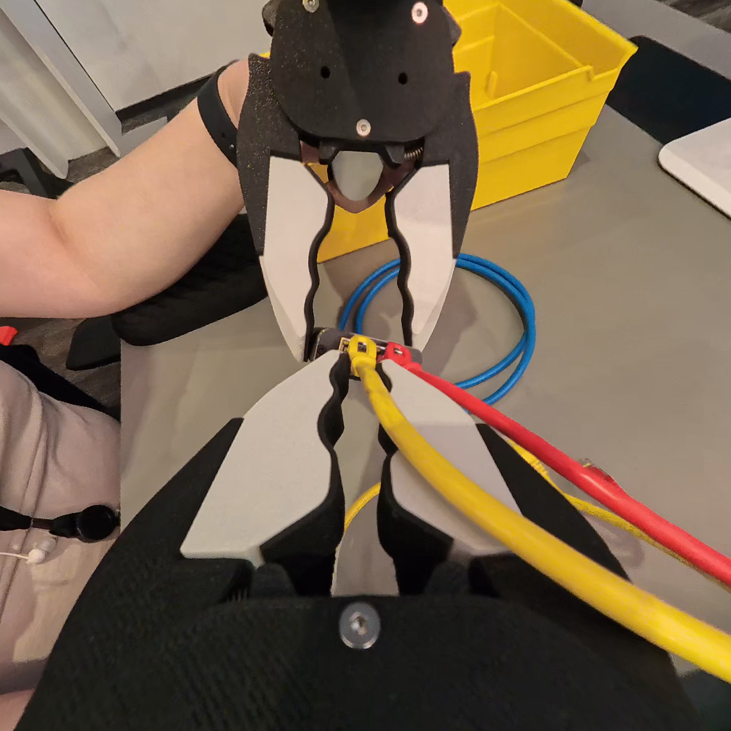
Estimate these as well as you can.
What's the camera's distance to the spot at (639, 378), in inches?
Maybe 9.9 in.
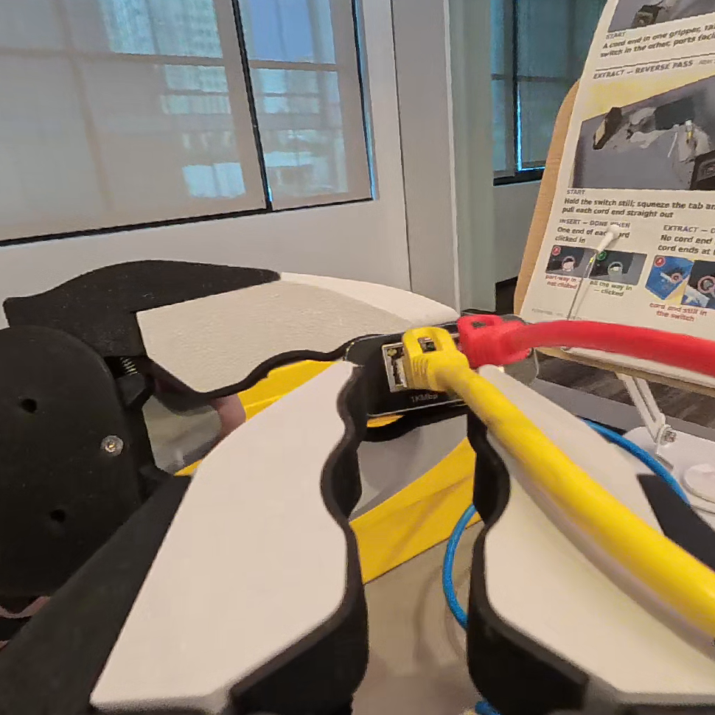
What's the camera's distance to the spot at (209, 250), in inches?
Maybe 123.0 in.
